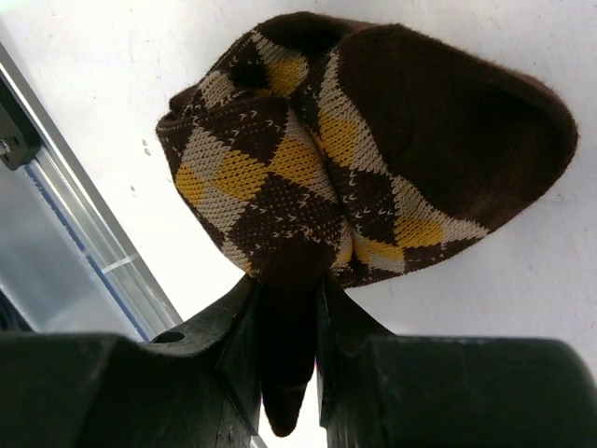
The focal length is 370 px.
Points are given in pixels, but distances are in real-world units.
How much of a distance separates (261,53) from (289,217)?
49mm

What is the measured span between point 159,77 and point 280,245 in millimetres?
110

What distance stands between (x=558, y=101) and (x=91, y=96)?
8.57 inches

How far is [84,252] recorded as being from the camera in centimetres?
31.8

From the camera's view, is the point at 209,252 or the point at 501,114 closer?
the point at 501,114

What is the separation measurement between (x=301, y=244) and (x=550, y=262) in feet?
0.249

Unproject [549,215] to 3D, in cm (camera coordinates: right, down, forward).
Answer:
(7.0, -0.2, 10.4)

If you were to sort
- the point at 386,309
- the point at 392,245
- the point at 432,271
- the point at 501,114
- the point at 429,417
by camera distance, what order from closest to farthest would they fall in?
the point at 429,417 < the point at 501,114 < the point at 392,245 < the point at 432,271 < the point at 386,309

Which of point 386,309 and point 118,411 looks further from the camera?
point 386,309

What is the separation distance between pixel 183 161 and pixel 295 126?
1.39 inches

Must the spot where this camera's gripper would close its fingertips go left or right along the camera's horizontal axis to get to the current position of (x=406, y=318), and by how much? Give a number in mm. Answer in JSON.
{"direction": "right", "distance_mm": 47}

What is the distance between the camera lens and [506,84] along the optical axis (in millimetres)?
82

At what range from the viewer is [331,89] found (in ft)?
0.308

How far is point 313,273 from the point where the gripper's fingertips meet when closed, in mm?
37

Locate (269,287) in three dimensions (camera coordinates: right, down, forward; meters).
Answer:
(-0.011, 0.019, 0.110)

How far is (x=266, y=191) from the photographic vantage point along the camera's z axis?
0.338ft

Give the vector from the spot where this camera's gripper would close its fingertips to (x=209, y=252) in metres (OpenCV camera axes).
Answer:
(-0.051, -0.001, 0.063)

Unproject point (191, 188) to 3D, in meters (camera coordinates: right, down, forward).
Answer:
(-0.034, -0.010, 0.110)

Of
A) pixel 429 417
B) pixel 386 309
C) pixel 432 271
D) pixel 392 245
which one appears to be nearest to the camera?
pixel 429 417

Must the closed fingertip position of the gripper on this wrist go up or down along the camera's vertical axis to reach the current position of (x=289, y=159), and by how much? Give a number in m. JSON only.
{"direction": "up", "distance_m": 0.036}

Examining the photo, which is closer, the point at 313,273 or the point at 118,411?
the point at 118,411

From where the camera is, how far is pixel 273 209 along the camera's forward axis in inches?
4.11

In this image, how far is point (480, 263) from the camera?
0.404ft

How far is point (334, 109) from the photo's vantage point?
9.5cm

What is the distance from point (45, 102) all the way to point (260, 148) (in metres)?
0.214

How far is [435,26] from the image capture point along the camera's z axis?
0.319ft

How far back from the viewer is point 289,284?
0.369ft
